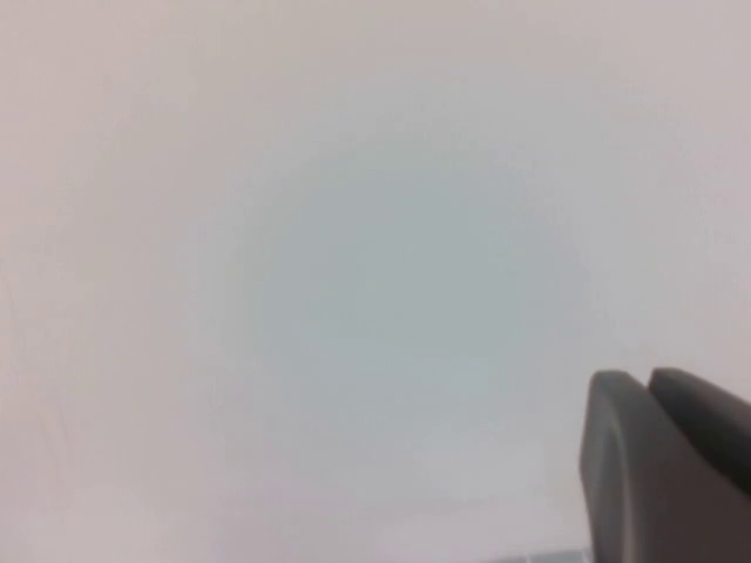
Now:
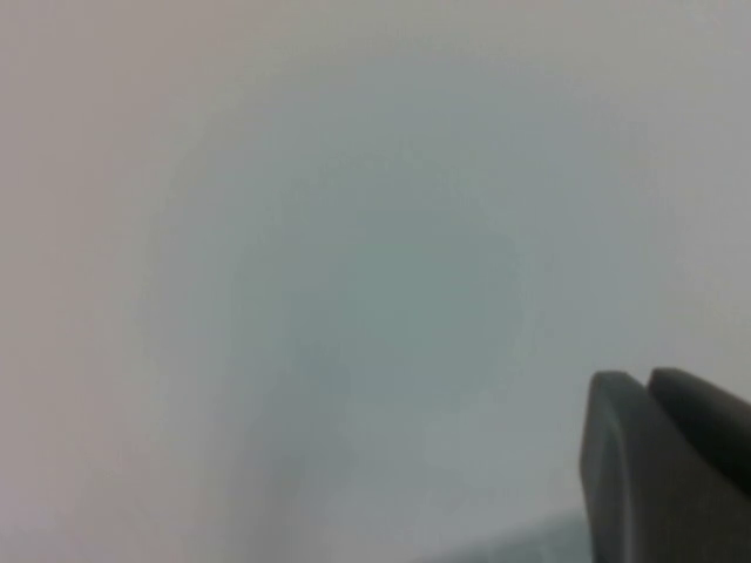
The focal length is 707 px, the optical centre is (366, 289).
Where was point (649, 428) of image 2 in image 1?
on the gripper
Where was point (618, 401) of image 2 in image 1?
on the gripper
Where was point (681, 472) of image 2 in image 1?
on the gripper
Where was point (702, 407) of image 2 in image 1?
on the gripper
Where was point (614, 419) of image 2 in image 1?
on the gripper
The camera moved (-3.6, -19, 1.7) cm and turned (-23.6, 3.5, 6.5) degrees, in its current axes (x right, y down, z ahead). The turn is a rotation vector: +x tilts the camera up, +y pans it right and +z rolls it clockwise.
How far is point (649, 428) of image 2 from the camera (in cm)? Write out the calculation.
Match in image 1: it moves with the camera, so can't triangulate
Depth ≈ 9.2 cm
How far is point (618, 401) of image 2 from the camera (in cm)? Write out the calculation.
Match in image 1: it moves with the camera, so can't triangulate
Depth ≈ 10.2 cm
